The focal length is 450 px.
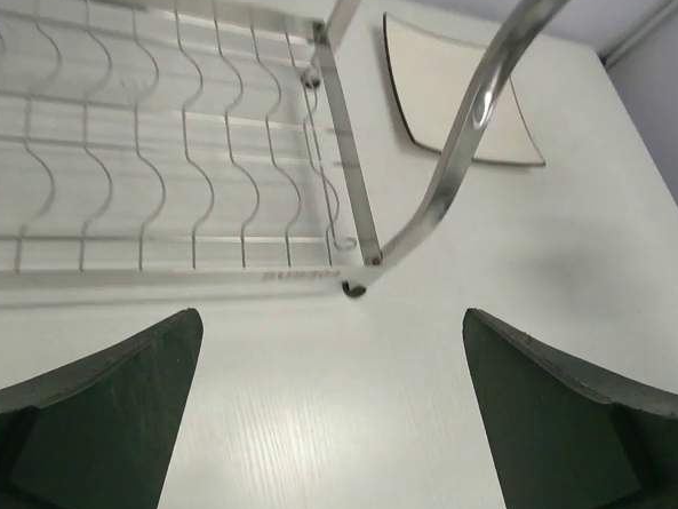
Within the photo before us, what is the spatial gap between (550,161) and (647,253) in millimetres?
197

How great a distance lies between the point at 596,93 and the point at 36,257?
87.2 cm

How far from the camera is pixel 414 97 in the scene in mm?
592

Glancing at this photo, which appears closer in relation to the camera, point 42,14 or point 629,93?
point 42,14

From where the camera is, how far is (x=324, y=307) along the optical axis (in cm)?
41.9

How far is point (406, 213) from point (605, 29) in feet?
2.178

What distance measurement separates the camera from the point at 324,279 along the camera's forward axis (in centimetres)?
43.0

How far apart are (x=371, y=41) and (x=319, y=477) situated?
534mm

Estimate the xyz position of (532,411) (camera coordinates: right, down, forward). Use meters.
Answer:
(0.042, 0.034, 0.097)

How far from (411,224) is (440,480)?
23.3cm

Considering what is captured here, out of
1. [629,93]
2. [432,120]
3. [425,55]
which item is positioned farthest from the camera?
[629,93]

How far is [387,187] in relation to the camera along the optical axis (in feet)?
1.673

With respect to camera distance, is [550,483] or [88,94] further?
[88,94]

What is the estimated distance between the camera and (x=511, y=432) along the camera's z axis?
0.108m

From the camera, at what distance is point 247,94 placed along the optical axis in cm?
48.6

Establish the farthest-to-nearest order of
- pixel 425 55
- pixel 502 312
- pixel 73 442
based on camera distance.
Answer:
pixel 425 55, pixel 502 312, pixel 73 442

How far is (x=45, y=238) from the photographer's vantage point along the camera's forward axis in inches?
13.71

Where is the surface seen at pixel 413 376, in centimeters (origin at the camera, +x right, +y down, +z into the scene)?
(7.1, 11.6, 42.5)

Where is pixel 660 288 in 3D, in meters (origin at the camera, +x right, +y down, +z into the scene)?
(0.455, 0.048, 0.631)

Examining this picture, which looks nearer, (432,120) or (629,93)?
(432,120)

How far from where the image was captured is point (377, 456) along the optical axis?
1.248 feet

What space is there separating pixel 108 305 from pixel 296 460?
193mm

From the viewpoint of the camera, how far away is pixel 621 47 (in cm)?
88.1
